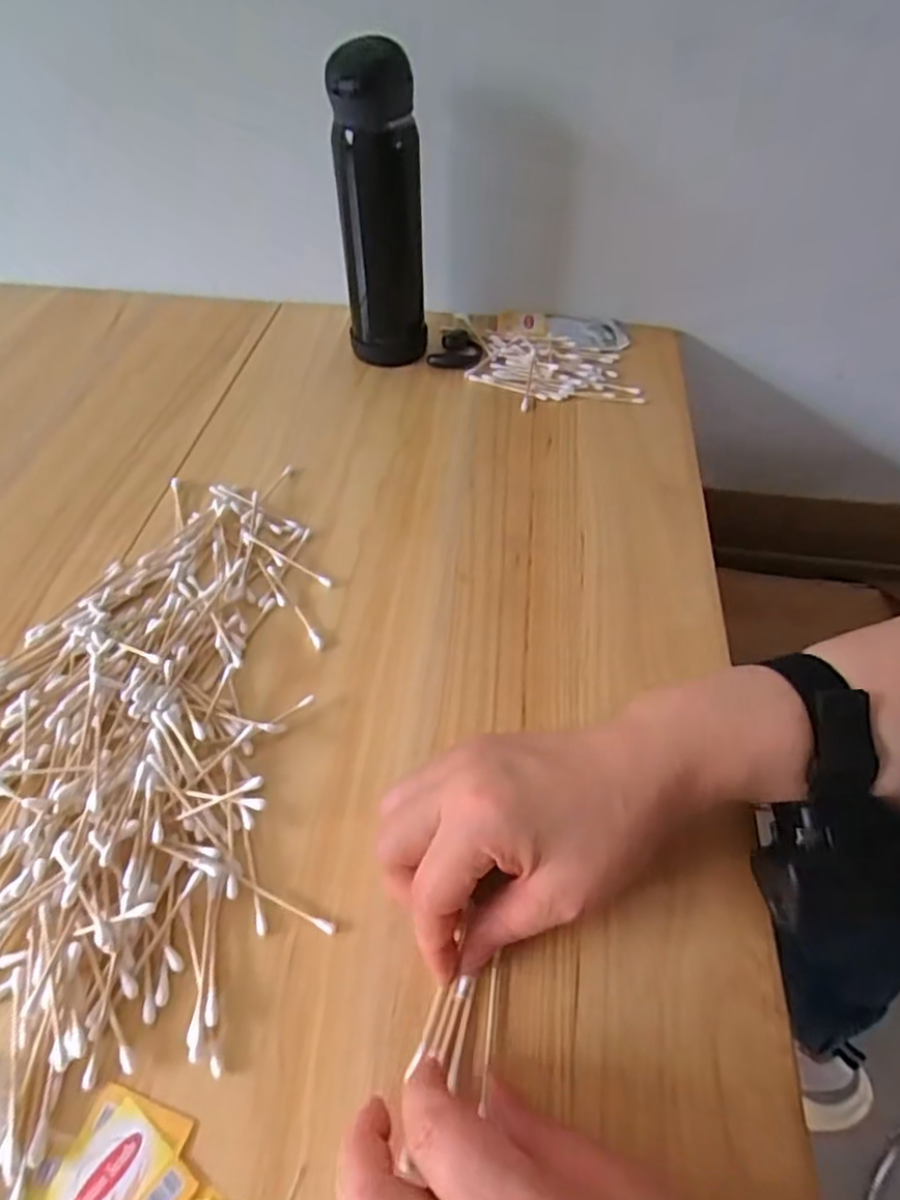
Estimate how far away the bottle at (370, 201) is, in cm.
52.4
